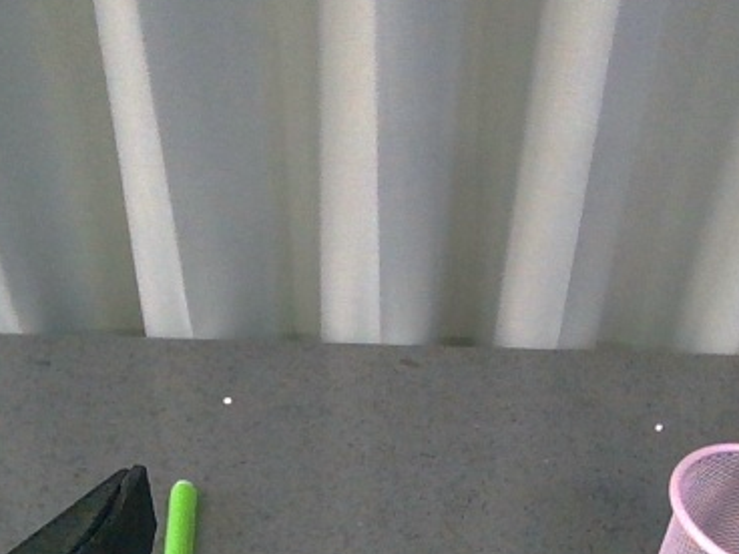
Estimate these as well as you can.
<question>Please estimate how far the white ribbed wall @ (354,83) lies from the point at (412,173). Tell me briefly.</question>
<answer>About 7.9 centimetres, straight-line.</answer>
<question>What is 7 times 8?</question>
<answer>7 times 8 is 56.</answer>
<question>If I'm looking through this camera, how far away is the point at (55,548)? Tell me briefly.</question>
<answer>Looks like 7.9 centimetres.</answer>
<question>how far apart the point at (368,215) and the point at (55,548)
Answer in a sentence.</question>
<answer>It comes to 52.0 centimetres.</answer>
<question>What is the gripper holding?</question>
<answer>The gripper doesn't appear to be holding anything in view.</answer>
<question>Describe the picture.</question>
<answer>A speckled grey surface in front of a pale, vertically ridged backdrop, with a dark pointed shape and a green stick-like object at the lower left and a pink mesh container at the lower right.</answer>
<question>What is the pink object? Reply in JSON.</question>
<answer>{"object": "mesh container"}</answer>
